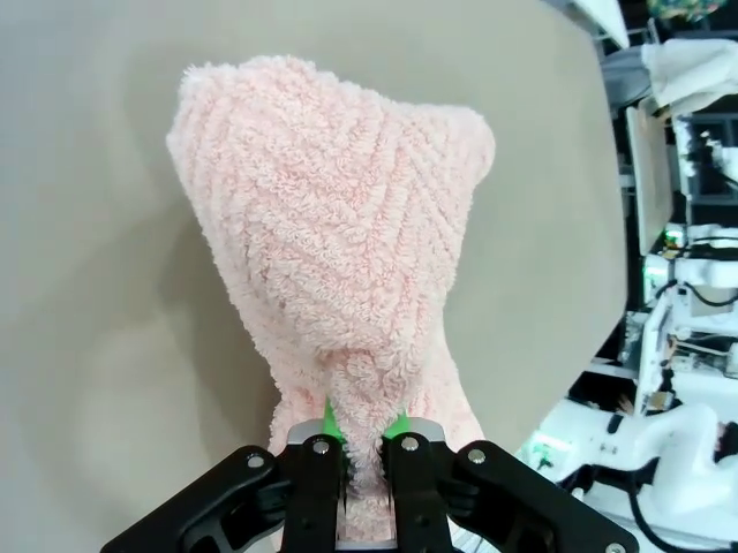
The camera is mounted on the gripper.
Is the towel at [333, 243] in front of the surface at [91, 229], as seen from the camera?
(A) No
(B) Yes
B
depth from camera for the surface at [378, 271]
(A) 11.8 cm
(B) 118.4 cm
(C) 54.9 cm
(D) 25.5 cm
A
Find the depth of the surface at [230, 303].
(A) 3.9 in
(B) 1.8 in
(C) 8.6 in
C
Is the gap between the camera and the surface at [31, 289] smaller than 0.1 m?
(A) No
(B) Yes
A
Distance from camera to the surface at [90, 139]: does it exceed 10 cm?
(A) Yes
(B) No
A
